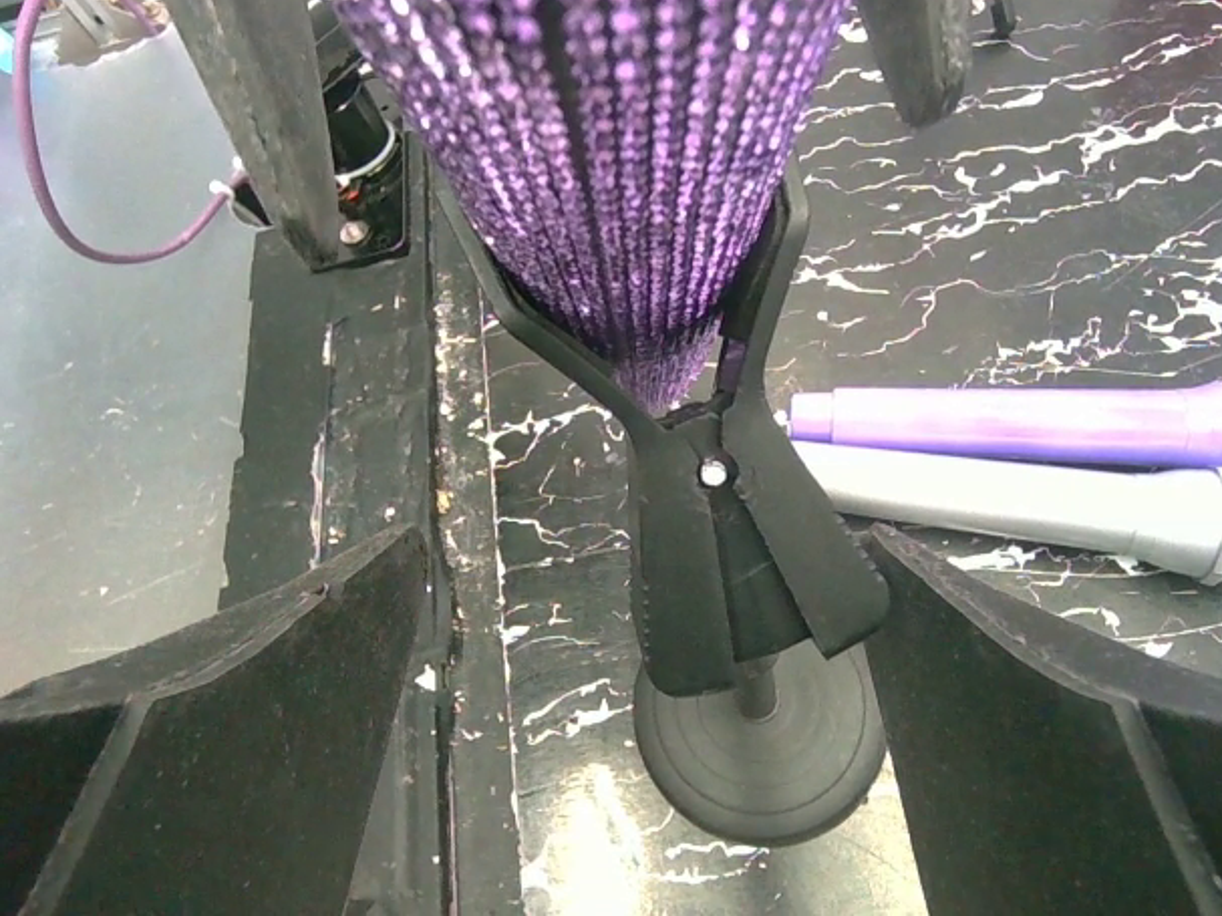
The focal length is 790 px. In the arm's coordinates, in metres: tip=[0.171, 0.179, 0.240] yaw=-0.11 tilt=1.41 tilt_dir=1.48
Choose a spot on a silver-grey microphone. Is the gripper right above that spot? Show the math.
Silver-grey microphone: pixel (1210, 524)
Going straight down, the gripper lands at: (720, 754)
Offset right in the image ≈ 0.203 m
Offset up in the image ≈ 0.073 m
Image right, in the arm's axes = (cos(yaw), sin(yaw)) = (cos(-0.11), sin(-0.11)) = (0.994, -0.110)
Image up, in the arm's axes = (-sin(yaw), cos(yaw)) = (0.110, 0.994)
Move = offset right · image right + offset up · image up = 0.203 · (0.994, -0.110) + 0.073 · (0.110, 0.994) = (0.210, 0.050) m
New position = tip + move = (0.171, 0.179) + (0.210, 0.050) = (0.381, 0.229) m
Distance to move = √(0.210² + 0.050²) = 0.216 m
Lined up (within 0.02 m)? 0.216 ≥ 0.02, so no
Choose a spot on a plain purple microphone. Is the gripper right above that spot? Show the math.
Plain purple microphone: pixel (1218, 423)
Going straight down, the gripper lands at: (720, 754)
Offset right in the image ≈ 0.223 m
Offset up in the image ≈ 0.120 m
Image right, in the arm's axes = (cos(yaw), sin(yaw)) = (cos(-0.11), sin(-0.11)) = (0.994, -0.110)
Image up, in the arm's axes = (-sin(yaw), cos(yaw)) = (0.110, 0.994)
Move = offset right · image right + offset up · image up = 0.223 · (0.994, -0.110) + 0.120 · (0.110, 0.994) = (0.235, 0.095) m
New position = tip + move = (0.171, 0.179) + (0.235, 0.095) = (0.406, 0.274) m
Distance to move = √(0.235² + 0.095²) = 0.253 m
Lined up (within 0.02 m)? 0.253 ≥ 0.02, so no
